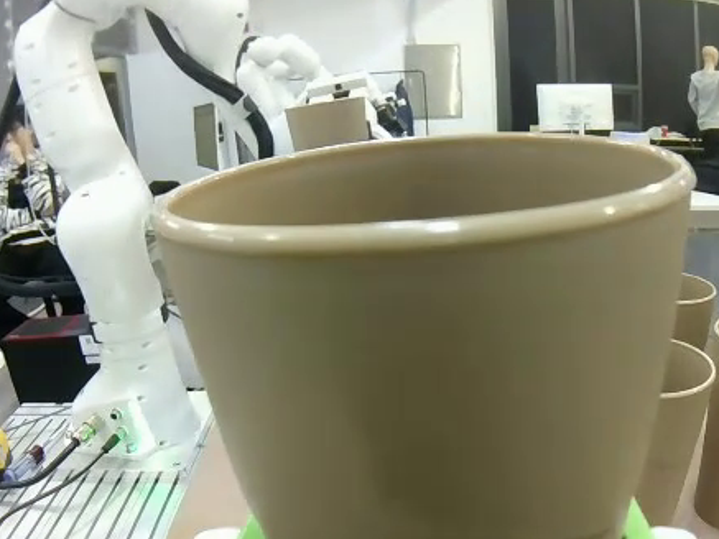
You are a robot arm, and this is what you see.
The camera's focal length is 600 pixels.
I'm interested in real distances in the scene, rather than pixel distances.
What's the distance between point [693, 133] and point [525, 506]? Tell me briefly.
It's about 638.5 centimeters.
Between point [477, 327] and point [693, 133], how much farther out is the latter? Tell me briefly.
523.4 centimeters.
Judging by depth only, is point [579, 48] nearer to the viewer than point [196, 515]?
no
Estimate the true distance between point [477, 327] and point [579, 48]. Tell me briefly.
Close to 601.9 centimeters.
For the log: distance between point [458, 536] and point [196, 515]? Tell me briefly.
Looks like 47.0 centimeters.
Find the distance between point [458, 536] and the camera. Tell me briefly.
Its depth is about 6.8 centimeters.
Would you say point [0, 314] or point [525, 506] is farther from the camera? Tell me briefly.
point [0, 314]
